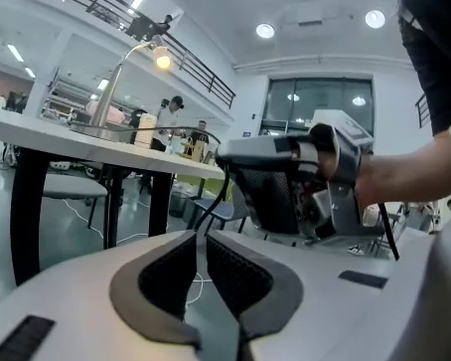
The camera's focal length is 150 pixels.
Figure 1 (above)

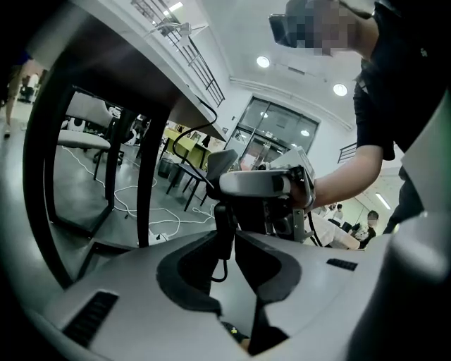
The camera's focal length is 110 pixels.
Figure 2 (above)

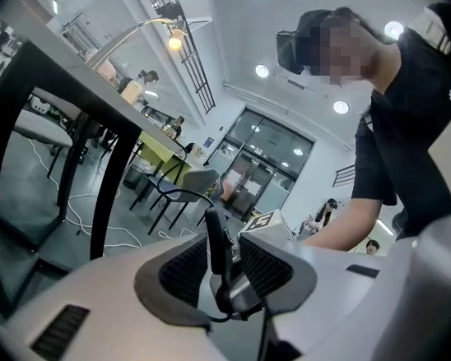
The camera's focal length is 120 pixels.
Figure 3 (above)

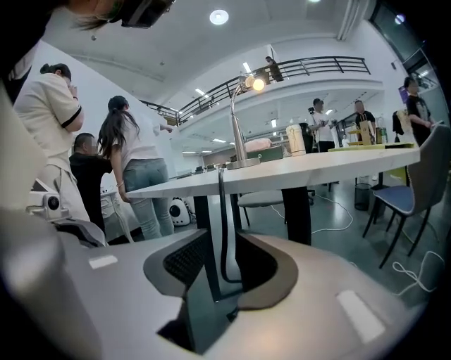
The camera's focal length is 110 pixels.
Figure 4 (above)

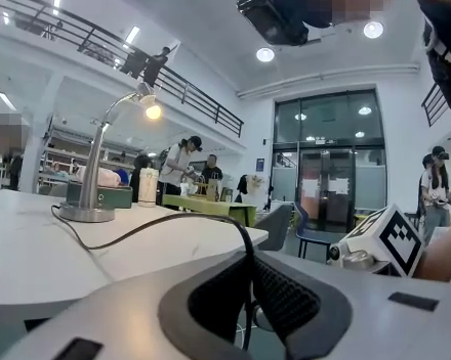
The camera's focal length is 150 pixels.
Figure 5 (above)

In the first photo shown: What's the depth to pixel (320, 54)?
325 centimetres

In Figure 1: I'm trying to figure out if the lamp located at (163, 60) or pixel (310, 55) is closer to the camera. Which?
the lamp located at (163, 60)

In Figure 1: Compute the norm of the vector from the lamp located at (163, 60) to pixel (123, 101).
298 centimetres

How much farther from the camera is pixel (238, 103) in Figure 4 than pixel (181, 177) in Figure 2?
112 centimetres

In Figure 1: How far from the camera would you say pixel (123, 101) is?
242 centimetres

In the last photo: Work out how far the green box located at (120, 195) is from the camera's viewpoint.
54 centimetres

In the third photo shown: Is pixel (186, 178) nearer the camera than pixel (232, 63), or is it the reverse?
pixel (186, 178)

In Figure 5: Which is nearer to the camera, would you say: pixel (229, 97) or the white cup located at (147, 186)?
the white cup located at (147, 186)

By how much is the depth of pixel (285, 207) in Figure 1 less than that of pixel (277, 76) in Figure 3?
324 centimetres

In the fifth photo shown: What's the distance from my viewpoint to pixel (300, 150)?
425 centimetres

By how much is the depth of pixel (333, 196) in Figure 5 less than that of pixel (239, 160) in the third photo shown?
115 centimetres

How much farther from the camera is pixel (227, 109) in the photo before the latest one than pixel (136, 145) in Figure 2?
76 centimetres

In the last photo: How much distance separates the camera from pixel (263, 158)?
467 centimetres

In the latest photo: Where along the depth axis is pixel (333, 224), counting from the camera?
342 centimetres

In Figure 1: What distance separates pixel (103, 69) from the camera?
224 centimetres

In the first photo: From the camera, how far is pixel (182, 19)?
261 centimetres

